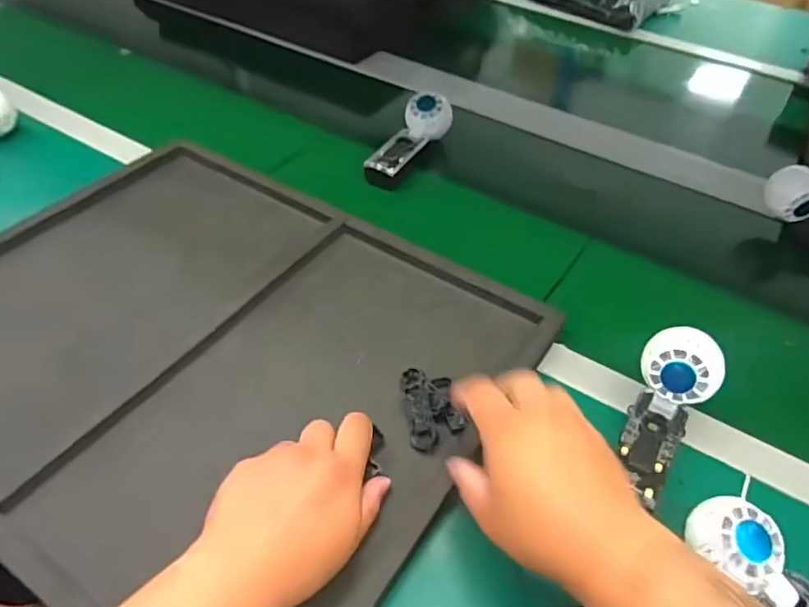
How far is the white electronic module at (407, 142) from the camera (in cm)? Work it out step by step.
Endpoints: (442, 96), (378, 186)
True span ~ 14.7 cm
Apparent span = sqrt((442 - 378)**2 + (186 - 96)**2) = 110 px
Focal length ~ 580 px
Depth = focal length * true span / apparent span = 580 * 14.7 / 110 = 77.5 cm
